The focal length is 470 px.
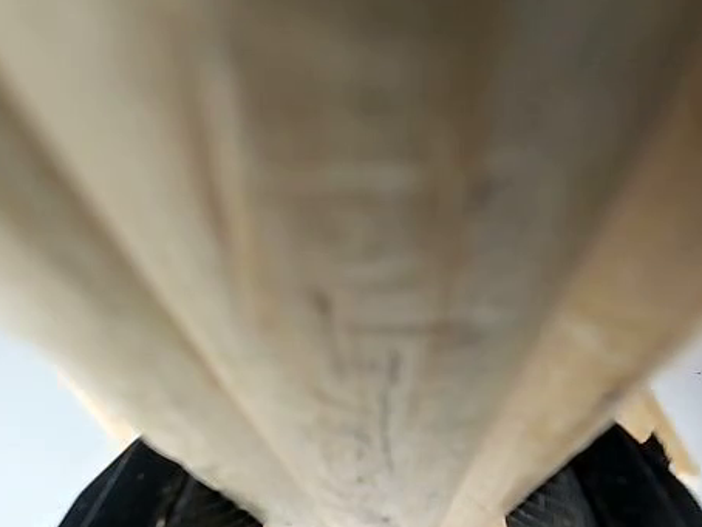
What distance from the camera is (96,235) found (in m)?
0.048

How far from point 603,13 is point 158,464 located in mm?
70

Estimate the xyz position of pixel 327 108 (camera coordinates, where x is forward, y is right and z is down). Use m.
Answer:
(0.042, -0.002, -0.013)

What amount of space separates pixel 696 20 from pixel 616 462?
49 millimetres

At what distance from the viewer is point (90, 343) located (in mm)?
53

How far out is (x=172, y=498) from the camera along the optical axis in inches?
2.30

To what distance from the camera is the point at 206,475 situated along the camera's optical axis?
0.064 meters

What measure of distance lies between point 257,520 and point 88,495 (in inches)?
1.10

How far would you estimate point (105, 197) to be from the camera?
1.82 inches

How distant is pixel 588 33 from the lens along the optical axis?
39 mm

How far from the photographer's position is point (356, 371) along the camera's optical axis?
5.2cm

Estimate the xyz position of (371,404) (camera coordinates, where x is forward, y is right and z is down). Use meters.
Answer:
(0.054, 0.003, 0.017)

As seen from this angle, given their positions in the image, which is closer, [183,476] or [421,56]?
[421,56]

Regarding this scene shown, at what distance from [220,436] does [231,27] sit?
0.152ft

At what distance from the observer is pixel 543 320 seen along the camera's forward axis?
49 mm

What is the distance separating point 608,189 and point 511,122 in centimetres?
1.1

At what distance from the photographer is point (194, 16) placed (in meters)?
0.041

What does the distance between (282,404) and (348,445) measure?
1.1cm

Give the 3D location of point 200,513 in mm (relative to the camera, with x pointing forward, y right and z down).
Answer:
(62, -21, 34)
